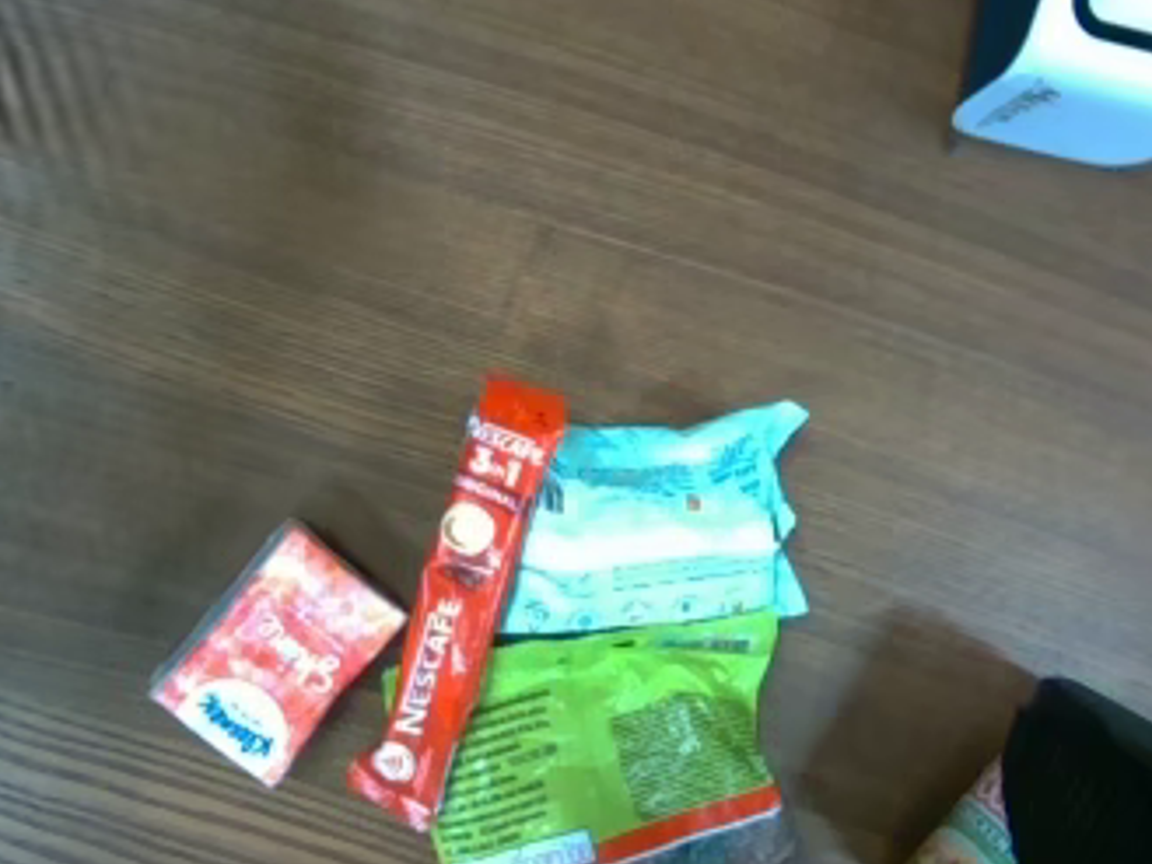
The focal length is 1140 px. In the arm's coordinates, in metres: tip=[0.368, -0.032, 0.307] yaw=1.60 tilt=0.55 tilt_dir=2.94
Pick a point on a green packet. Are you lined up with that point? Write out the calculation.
Green packet: pixel (611, 760)
Spot straight below the gripper: (322, 501)
Offset right in the picture ~ 0.103 m
Offset up in the picture ~ -0.091 m
Picture right, in the arm's axes = (cos(yaw), sin(yaw)) = (cos(1.60), sin(1.60)) = (-0.029, 1.000)
Picture up, in the arm's axes = (-sin(yaw), cos(yaw)) = (-1.000, -0.029)
Move = offset right * picture right + offset up * picture up = 0.103 * (-0.029, 1.000) + (-0.091) * (-1.000, -0.029) = (0.088, 0.106) m
New position = tip + move = (0.368, -0.032) + (0.088, 0.106) = (0.456, 0.074) m
Length of the move = sqrt(0.088**2 + 0.106**2) = 0.138 m
Lined up (within 0.02 m)? 0.138 >= 0.02, so no
